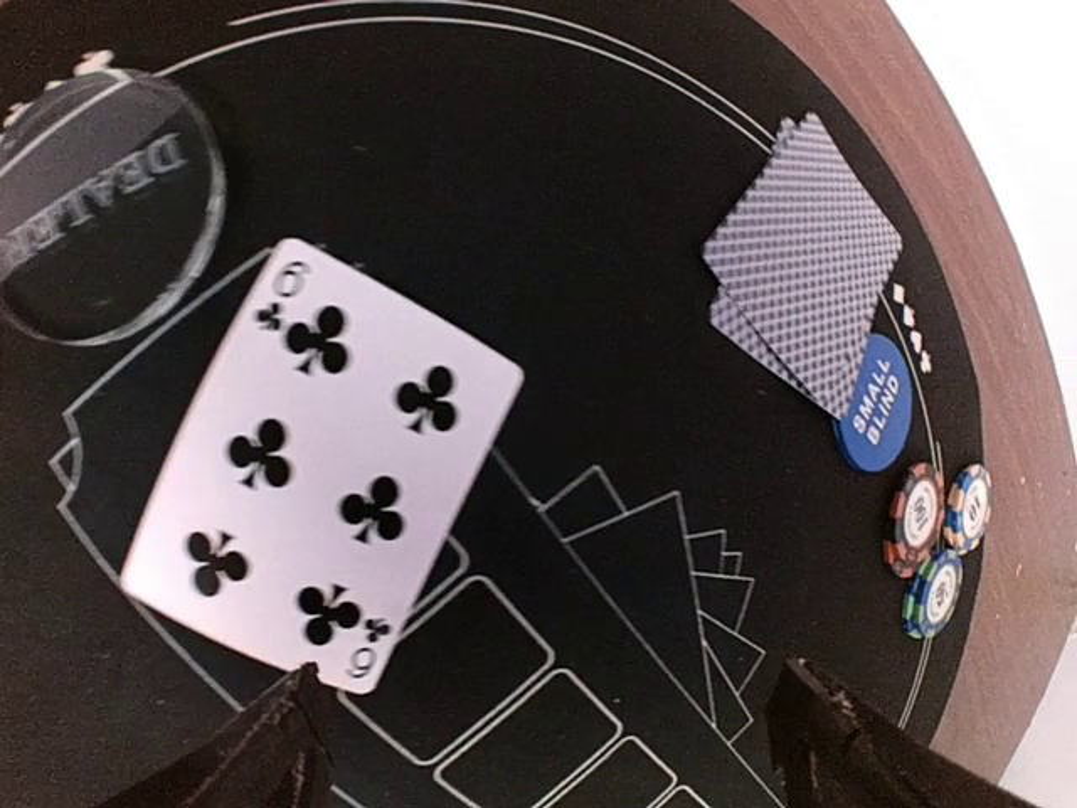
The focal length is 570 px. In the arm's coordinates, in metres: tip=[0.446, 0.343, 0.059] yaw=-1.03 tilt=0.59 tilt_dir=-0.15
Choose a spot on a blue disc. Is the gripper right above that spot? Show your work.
Blue disc: pixel (872, 430)
Where the gripper would land: (490, 634)
Error right in the image: about 0.136 m
Error up in the image: about 0.044 m
Image right, in the arm's axes = (cos(yaw), sin(yaw)) = (cos(-1.03), sin(-1.03)) = (0.515, -0.857)
Image up, in the arm's axes = (-sin(yaw), cos(yaw)) = (0.857, 0.515)
Move = error right * image right + error up * image up = 0.136 * (0.515, -0.857) + 0.044 * (0.857, 0.515) = (0.108, -0.094) m
Goal = tip + move = (0.446, 0.343) + (0.108, -0.094) = (0.554, 0.249) m
Distance to move = sqrt(0.108^2 + (-0.094)^2) = 0.143 m
Lined up (within 0.02 m)? 0.143 >= 0.02, so no
